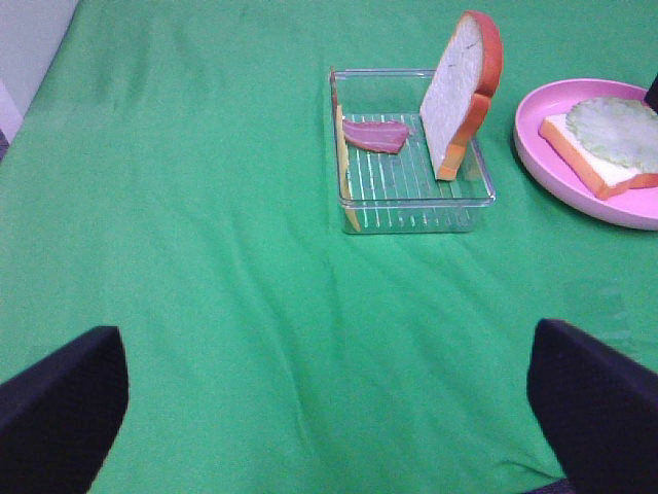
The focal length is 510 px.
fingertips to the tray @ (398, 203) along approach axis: 30.1 cm
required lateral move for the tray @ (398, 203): right
